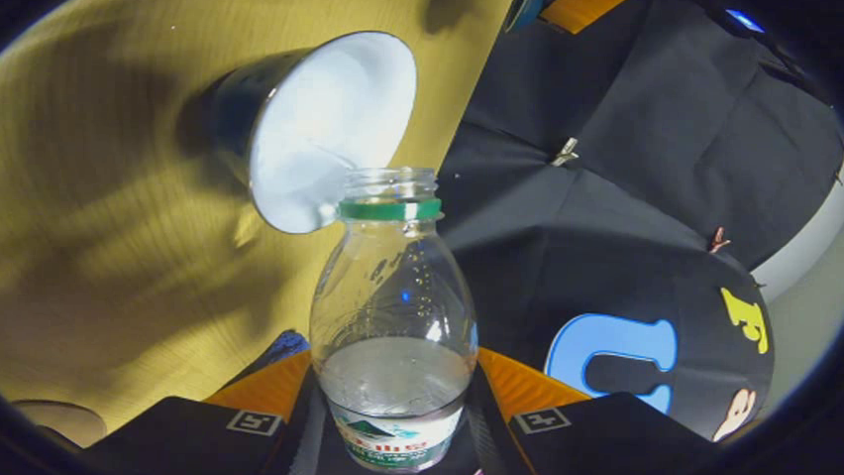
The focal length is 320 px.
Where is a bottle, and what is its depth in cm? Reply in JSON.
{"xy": [394, 313], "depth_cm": 9.7}
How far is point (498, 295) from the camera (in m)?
0.500
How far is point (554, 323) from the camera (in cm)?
45.2
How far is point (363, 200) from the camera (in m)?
0.099
